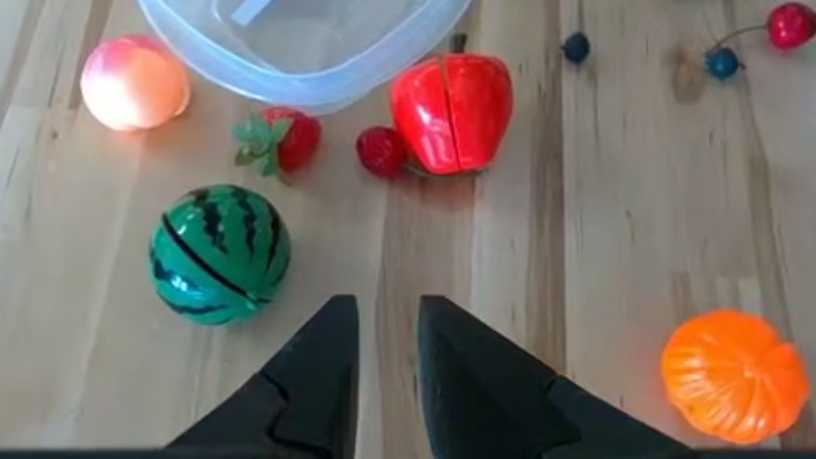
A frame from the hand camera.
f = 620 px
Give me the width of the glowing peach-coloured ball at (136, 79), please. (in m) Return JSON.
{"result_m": 0.053}
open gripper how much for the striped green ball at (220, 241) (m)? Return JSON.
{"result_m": 0.058}
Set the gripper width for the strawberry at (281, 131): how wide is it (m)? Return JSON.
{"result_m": 0.039}
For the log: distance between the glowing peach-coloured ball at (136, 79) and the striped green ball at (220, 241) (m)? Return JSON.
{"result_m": 0.111}
